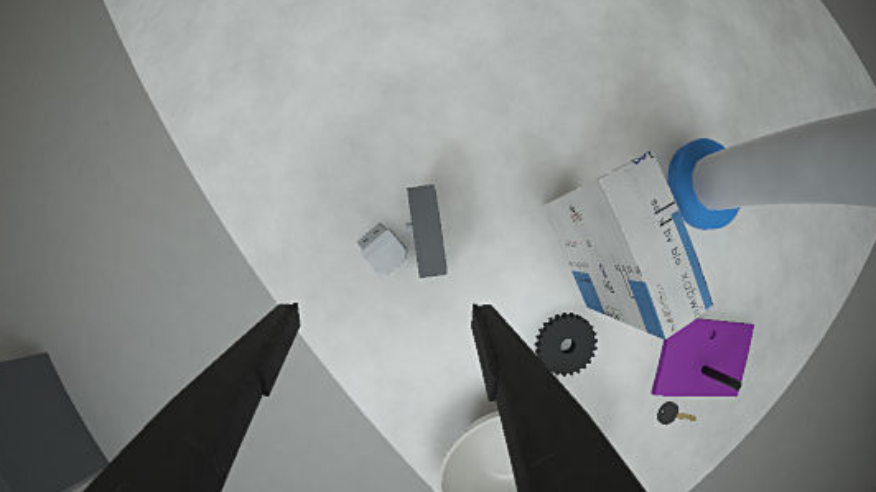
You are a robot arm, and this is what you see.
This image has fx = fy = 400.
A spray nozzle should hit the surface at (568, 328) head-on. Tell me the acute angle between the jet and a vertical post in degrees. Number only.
0
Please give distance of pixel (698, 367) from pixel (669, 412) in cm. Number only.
5.4
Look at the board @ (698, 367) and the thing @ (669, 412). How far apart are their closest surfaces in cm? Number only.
0.8
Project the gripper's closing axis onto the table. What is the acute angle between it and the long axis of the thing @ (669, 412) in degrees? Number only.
10
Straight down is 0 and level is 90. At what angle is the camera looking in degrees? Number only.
2
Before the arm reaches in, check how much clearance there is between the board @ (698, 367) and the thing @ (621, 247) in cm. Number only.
6.2
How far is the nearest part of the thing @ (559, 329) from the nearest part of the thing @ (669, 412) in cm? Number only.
10.7
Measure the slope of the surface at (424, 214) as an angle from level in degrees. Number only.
0
